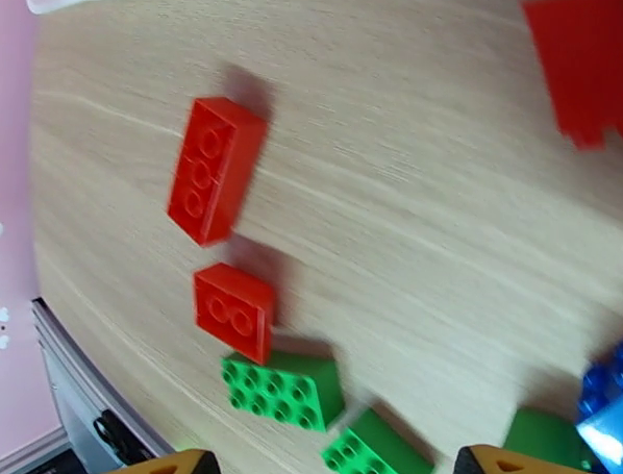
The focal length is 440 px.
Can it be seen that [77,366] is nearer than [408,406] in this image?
No

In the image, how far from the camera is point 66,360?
482 millimetres

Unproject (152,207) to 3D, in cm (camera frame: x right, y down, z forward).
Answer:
(-10.1, -1.9, 26.5)

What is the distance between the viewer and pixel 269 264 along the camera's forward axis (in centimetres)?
21.4

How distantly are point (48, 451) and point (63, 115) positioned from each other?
0.619m

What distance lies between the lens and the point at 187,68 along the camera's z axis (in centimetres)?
21.7

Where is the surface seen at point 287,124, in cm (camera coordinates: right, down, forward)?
(-1.1, -4.9, 18.7)

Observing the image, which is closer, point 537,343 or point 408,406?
point 537,343

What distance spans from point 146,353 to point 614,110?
33.8cm

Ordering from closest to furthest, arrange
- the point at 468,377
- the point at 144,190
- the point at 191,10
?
the point at 468,377
the point at 191,10
the point at 144,190

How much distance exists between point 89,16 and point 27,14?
197 mm

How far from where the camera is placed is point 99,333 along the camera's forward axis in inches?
14.78

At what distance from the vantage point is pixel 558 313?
0.450 feet

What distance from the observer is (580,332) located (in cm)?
13.3

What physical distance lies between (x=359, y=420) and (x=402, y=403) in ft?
0.071

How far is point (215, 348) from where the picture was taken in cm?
26.0

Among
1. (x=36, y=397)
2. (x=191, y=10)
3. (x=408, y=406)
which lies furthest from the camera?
(x=36, y=397)

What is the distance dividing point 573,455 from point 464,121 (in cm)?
13.1

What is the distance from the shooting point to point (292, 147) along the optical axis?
0.620 ft

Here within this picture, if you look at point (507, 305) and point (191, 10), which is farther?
point (191, 10)

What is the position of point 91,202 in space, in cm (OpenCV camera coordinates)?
(-17.7, -2.9, 31.9)

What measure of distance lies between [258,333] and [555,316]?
13.1cm

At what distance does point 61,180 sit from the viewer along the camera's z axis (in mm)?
351
